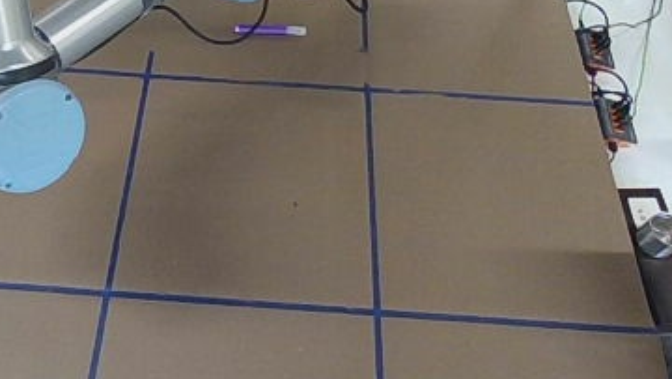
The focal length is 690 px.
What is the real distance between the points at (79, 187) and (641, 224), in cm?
90.3
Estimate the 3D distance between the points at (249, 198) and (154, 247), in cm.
17.0
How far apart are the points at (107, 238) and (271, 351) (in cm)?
30.6
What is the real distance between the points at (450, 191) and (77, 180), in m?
0.61
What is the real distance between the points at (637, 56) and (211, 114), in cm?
89.1
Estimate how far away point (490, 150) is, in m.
1.17
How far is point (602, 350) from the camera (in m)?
0.98
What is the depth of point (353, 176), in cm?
113.9
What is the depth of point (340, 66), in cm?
126.8
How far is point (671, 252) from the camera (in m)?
1.09
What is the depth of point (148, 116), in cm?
120.4
